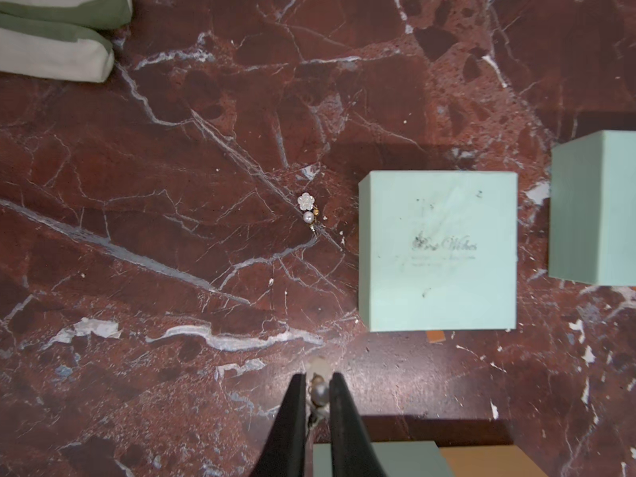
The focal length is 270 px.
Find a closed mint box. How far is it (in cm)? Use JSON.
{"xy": [437, 251], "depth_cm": 16.2}
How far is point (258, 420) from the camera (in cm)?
19.5
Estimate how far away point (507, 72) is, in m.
0.197
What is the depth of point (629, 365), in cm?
20.6
